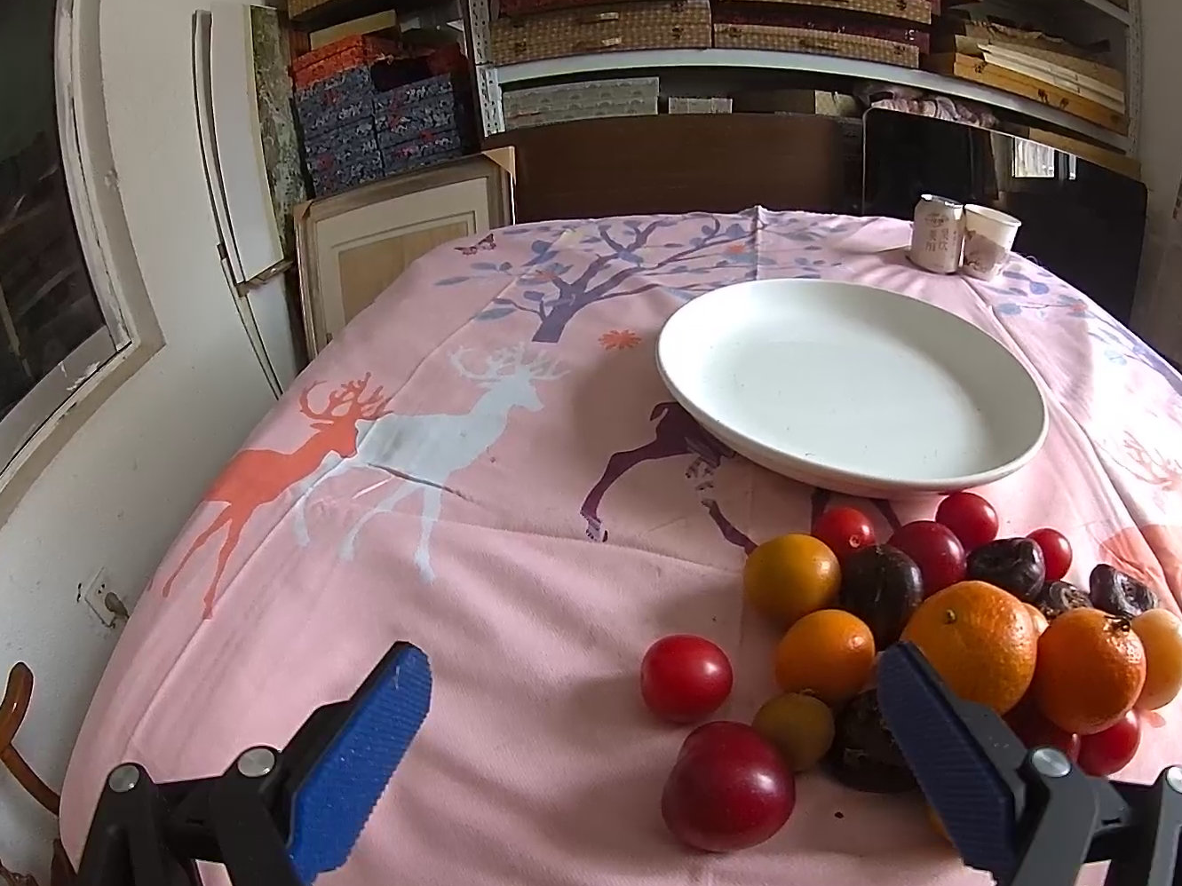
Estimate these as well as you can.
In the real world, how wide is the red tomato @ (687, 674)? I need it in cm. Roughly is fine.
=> Approximately 3 centimeters.
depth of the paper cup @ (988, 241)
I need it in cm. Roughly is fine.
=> Approximately 51 centimeters.
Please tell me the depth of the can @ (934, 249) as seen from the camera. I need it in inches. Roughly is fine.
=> Approximately 21 inches.
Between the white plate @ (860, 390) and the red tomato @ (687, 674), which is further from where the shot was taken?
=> The white plate.
